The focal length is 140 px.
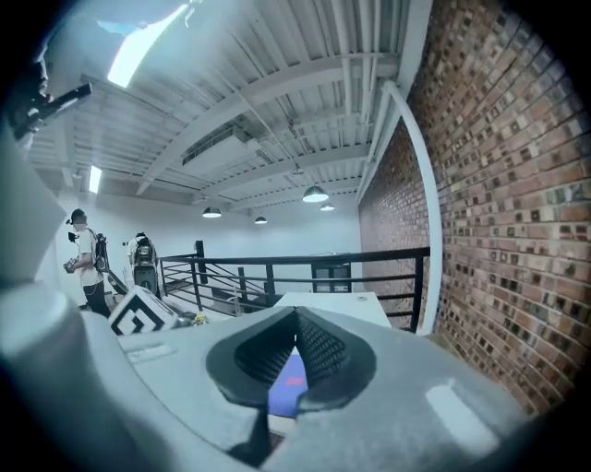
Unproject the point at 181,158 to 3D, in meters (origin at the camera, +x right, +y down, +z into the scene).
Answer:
(-2.376, -1.639, 2.118)

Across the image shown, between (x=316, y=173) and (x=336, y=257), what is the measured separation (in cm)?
355.4

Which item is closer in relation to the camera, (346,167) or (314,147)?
(314,147)

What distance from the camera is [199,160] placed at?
2.012 metres

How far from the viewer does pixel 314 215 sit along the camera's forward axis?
20.907ft

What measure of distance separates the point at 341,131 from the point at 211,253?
5.501m

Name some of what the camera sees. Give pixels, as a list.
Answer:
- white ribbed ceiling (277, 102)

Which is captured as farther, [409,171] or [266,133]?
[266,133]

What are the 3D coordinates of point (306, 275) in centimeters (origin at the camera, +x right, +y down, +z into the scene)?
(39.1, 177.3, 651.4)

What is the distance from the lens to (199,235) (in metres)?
4.374

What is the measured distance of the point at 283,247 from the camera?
6708mm

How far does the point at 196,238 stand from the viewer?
426.9cm

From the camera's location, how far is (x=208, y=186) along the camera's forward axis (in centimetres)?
379.2

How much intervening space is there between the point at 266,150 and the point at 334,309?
307.2cm

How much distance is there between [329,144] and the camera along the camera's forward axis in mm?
2539

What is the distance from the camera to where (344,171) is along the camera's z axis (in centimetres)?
392.6

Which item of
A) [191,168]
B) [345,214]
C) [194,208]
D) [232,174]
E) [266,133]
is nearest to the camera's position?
[266,133]

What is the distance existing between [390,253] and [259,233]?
258.14 inches
